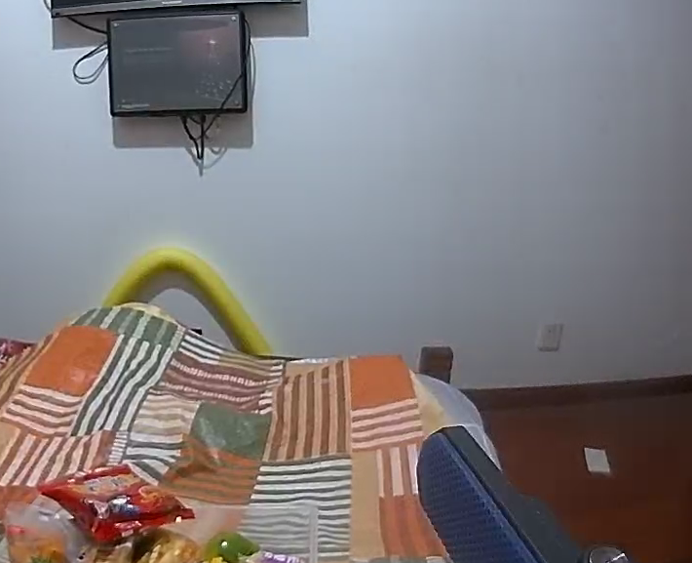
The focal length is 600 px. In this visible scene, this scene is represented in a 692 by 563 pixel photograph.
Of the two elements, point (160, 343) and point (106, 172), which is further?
point (106, 172)

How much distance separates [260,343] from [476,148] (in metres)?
0.910

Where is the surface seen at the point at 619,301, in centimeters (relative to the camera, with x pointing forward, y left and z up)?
(203.5, -101.2, -7.2)

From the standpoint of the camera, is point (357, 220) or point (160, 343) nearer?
point (160, 343)

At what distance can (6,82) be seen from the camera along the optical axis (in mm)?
1568

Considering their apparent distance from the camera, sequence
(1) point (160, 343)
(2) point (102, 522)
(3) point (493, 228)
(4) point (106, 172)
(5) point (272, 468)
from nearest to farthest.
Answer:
(2) point (102, 522) → (5) point (272, 468) → (1) point (160, 343) → (4) point (106, 172) → (3) point (493, 228)

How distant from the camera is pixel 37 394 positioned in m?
0.849

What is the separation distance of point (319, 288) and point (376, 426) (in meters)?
1.050

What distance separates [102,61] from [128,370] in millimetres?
1093

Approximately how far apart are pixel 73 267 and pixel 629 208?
6.193 feet

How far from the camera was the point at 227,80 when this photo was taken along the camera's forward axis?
1597 millimetres

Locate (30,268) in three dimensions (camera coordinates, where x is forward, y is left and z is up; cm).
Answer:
(173.8, 100.1, 3.9)

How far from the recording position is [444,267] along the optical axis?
1912 mm

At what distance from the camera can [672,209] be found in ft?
6.458

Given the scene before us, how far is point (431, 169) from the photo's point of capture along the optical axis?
5.962 feet

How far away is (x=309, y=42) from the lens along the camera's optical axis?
1.667 m

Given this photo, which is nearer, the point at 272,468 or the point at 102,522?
the point at 102,522

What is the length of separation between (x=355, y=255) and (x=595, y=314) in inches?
36.17

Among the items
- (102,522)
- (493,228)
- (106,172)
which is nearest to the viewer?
(102,522)

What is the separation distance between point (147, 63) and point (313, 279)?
81.3 cm

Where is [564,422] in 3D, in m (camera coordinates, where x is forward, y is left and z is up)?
(1.953, -0.781, -0.471)

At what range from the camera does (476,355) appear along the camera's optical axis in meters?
2.015

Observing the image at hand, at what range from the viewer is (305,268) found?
1854 millimetres
